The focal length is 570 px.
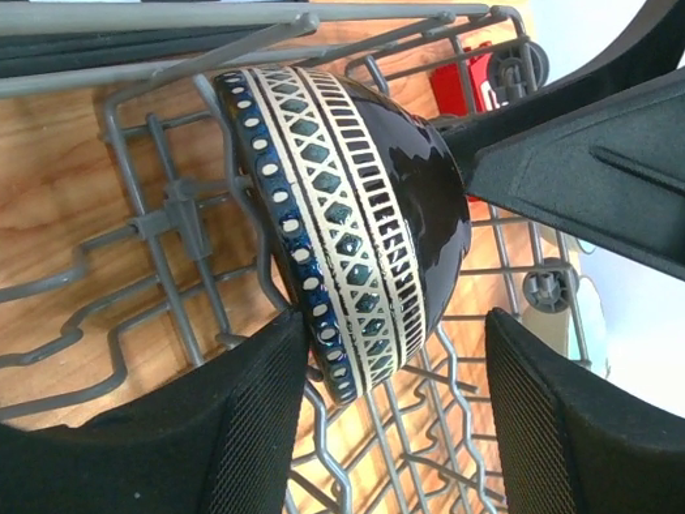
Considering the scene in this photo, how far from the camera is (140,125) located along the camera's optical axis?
0.201 meters

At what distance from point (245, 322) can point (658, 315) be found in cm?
62.0

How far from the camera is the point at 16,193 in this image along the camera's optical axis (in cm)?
17.0

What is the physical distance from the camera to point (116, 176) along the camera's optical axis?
0.195 meters

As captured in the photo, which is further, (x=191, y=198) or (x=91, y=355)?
(x=191, y=198)

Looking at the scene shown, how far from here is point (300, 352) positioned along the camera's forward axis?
130 millimetres

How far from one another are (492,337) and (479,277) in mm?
305

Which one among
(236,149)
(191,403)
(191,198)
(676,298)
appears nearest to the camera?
(191,403)

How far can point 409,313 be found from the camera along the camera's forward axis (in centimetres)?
14.3

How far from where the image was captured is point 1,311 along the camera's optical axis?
0.165 m

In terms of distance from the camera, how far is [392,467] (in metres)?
0.309

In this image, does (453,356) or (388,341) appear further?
(453,356)

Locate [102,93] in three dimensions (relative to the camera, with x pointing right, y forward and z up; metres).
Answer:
(-0.078, 0.191, 0.054)

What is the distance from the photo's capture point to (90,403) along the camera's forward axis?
0.601 feet

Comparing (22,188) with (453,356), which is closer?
(22,188)

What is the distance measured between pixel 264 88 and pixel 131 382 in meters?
0.115

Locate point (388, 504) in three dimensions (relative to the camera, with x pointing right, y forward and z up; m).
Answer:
(0.025, 0.307, -0.134)

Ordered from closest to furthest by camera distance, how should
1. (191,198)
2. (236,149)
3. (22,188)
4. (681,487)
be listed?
(681,487) < (236,149) < (22,188) < (191,198)

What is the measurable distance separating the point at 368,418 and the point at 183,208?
154 mm

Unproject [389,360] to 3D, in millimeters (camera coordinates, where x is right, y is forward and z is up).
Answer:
(13, 146, -27)

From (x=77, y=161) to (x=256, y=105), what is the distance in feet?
0.279

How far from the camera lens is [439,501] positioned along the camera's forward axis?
0.348m

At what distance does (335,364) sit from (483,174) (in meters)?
0.061
